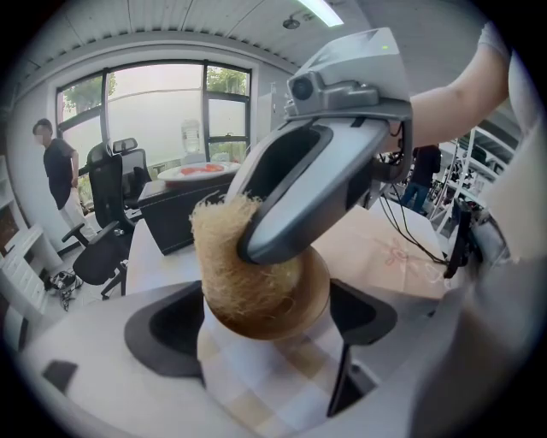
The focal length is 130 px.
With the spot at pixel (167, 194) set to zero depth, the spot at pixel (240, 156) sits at 2.5 meters.
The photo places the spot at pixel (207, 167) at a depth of 0.2 meters.
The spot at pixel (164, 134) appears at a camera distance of 1.5 meters.
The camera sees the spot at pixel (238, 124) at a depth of 2.2 meters.
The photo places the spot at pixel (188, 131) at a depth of 1.4 meters.
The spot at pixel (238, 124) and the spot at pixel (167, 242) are 2.9 meters apart.
